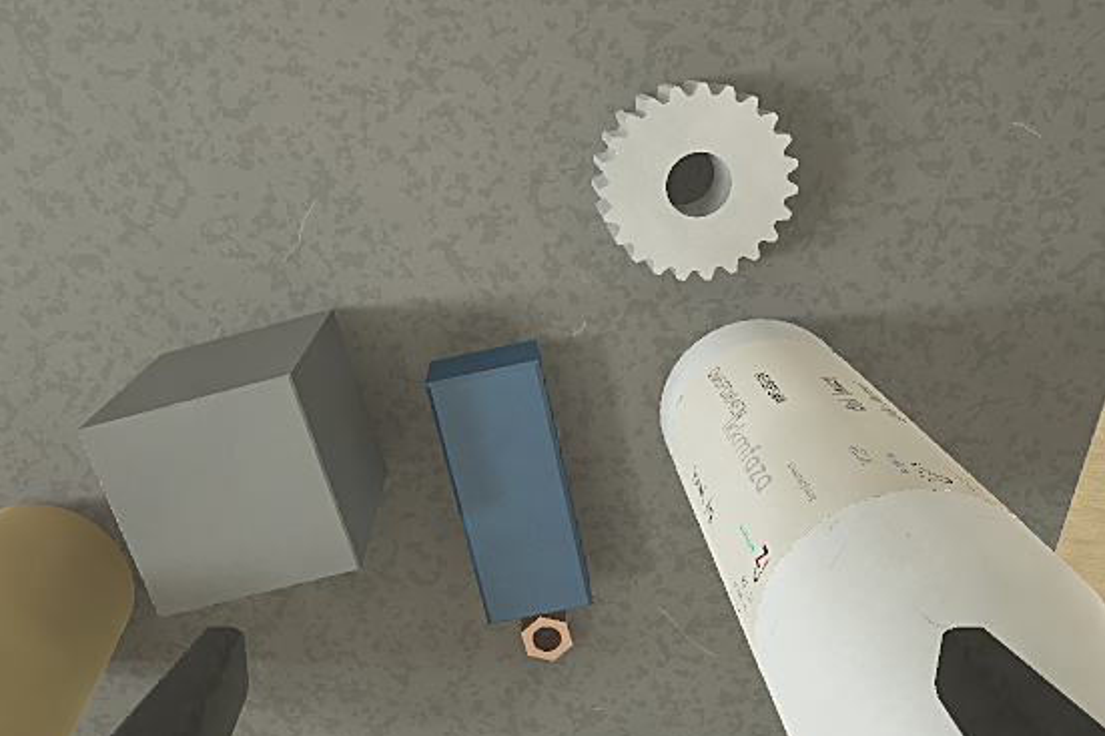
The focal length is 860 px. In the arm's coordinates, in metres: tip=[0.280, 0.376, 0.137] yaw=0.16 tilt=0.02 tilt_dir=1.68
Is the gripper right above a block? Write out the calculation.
Block: pixel (510, 480)
Spot straight below the gripper: (541, 321)
Gap right in the picture ≈ -0.009 m
Gap up in the picture ≈ -0.036 m
Picture right, in the arm's axes = (cos(yaw), sin(yaw)) = (cos(0.16), sin(0.16)) = (0.987, 0.159)
Picture up, in the arm's axes = (-sin(yaw), cos(yaw)) = (-0.159, 0.987)
Move = gap right × picture right + gap up × picture up = -0.009 × (0.987, 0.159) + (-0.036) × (-0.159, 0.987) = (-0.003, -0.037) m
Target = tip + move = (0.280, 0.376) + (-0.003, -0.037) = (0.277, 0.339) m
Distance to move = √((-0.003)² + (-0.037)²) = 0.037 m
Lined up (within 0.02 m)? 0.037 ≥ 0.02, so no
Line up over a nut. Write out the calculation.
Nut: pixel (546, 642)
Spot straight below the gripper: (541, 321)
Gap right in the picture ≈ 0.002 m
Gap up in the picture ≈ -0.095 m
Picture right, in the arm's axes = (cos(yaw), sin(yaw)) = (cos(0.16), sin(0.16)) = (0.987, 0.159)
Picture up, in the arm's axes = (-sin(yaw), cos(yaw)) = (-0.159, 0.987)
Move = gap right × picture right + gap up × picture up = 0.002 × (0.987, 0.159) + (-0.095) × (-0.159, 0.987) = (0.017, -0.093) m
Target = tip + move = (0.280, 0.376) + (0.017, -0.093) = (0.297, 0.283) m
Distance to move = √(0.017² + (-0.093)²) = 0.095 m
Lined up before moving (within 0.02 m)? 0.095 ≥ 0.02, so no
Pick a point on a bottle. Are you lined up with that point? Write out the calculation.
Bottle: pixel (867, 552)
Spot straight below the gripper: (541, 321)
Gap right in the picture ≈ 0.043 m
Gap up in the picture ≈ -0.004 m
Picture right, in the arm's axes = (cos(yaw), sin(yaw)) = (cos(0.16), sin(0.16)) = (0.987, 0.159)
Picture up, in the arm's axes = (-sin(yaw), cos(yaw)) = (-0.159, 0.987)
Move = gap right × picture right + gap up × picture up = 0.043 × (0.987, 0.159) + (-0.004) × (-0.159, 0.987) = (0.043, 0.003) m
Target = tip + move = (0.280, 0.376) + (0.043, 0.003) = (0.323, 0.379) m
Distance to move = √(0.043² + 0.003²) = 0.043 m
Lined up (within 0.02 m)? 0.043 ≥ 0.02, so no
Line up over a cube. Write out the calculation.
Cube: pixel (241, 464)
Spot straight below the gripper: (541, 321)
Gap right in the picture ≈ -0.065 m
Gap up in the picture ≈ -0.016 m
Picture right, in the arm's axes = (cos(yaw), sin(yaw)) = (cos(0.16), sin(0.16)) = (0.987, 0.159)
Picture up, in the arm's axes = (-sin(yaw), cos(yaw)) = (-0.159, 0.987)
Move = gap right × picture right + gap up × picture up = -0.065 × (0.987, 0.159) + (-0.016) × (-0.159, 0.987) = (-0.062, -0.026) m
Target = tip + move = (0.280, 0.376) + (-0.062, -0.026) = (0.218, 0.350) m
Distance to move = √((-0.062)² + (-0.026)²) = 0.067 m
Lined up before moving (within 0.02 m)? 0.067 ≥ 0.02, so no
